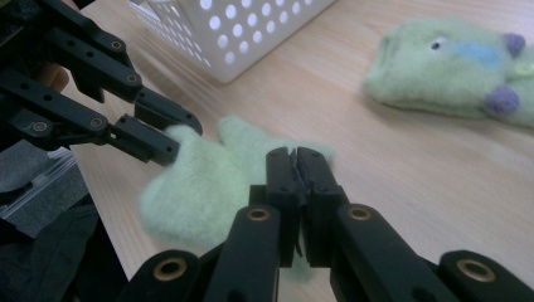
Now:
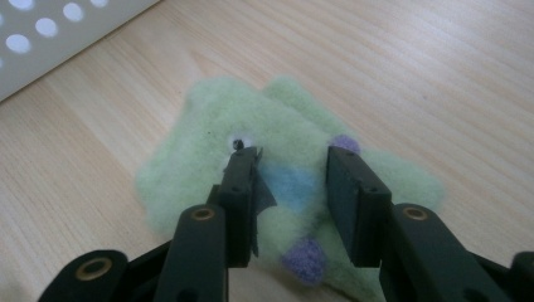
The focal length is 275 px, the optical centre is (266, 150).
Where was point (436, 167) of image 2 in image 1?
out of view
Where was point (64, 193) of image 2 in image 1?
[305, 101]
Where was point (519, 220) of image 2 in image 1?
out of view
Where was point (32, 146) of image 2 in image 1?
[276, 83]
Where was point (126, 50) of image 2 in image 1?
[319, 30]
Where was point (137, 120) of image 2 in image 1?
[340, 62]
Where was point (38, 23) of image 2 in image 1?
[283, 14]
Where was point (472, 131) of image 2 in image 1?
out of view
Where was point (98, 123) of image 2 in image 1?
[315, 67]
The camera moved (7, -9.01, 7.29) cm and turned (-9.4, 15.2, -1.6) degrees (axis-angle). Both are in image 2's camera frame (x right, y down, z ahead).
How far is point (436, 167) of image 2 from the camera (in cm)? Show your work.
In image 1: out of view, so can't triangulate
Depth by eye ≈ 12.4 cm
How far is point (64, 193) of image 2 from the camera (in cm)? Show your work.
In image 1: (305, 101)
Lens distortion: small
With the camera's turn undone = (305, 101) rotated by (9.4, -15.2, 1.6) degrees = (234, 53)
Parallax in x = 234 − 64 = 170 px
Pixels from centre = 234 − 266 = -32 px
Depth = (focal length × move right − pixels from centre × move ahead) / parallax = (275 × 7 − (-32) × 7.29) / 170 = (1925 − (-233.28)) / 170 = 2158.28 / 170 = 12.7 cm
